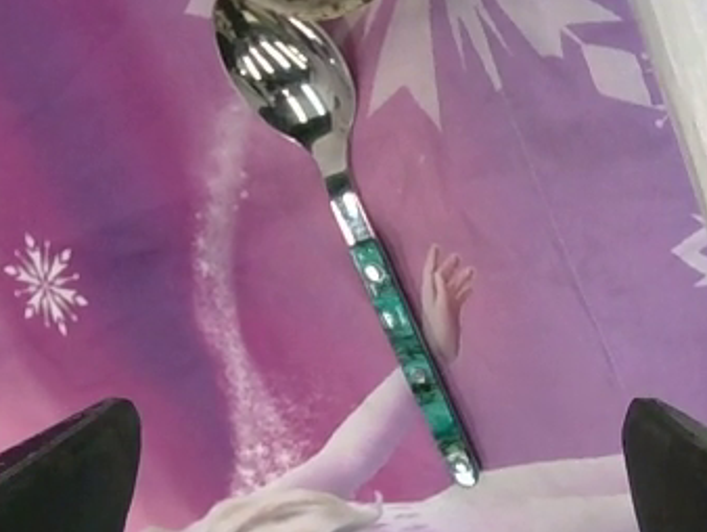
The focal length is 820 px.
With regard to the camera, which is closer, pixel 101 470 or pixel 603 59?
pixel 101 470

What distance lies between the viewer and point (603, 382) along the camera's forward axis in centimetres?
30.2

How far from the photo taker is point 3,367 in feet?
1.302

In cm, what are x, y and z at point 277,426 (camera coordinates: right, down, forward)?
(-3.3, 7.0, 36.0)

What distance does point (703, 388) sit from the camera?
291 mm

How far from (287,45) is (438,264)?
0.096 m

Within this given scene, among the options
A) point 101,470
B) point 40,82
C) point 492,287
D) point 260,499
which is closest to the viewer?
point 101,470

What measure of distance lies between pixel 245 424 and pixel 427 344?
98mm

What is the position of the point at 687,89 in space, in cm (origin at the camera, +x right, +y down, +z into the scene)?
(10.5, -5.6, 25.4)

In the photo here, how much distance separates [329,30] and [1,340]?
221 millimetres

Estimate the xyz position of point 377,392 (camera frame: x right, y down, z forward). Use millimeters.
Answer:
(10, 52, 338)

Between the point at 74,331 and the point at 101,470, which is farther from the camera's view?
the point at 74,331

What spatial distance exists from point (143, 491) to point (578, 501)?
21.1 cm

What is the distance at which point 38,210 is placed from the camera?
1.159ft

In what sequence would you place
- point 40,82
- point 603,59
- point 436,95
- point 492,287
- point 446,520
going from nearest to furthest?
point 603,59 < point 436,95 < point 492,287 < point 40,82 < point 446,520

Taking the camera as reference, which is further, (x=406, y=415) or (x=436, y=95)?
(x=406, y=415)

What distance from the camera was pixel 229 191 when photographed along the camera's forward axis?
321mm

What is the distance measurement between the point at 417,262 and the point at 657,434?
18.3 cm

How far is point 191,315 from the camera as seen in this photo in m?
0.349

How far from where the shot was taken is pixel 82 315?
14.44 inches

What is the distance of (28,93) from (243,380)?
0.144m

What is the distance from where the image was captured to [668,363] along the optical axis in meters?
0.291

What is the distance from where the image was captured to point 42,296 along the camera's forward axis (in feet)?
1.216
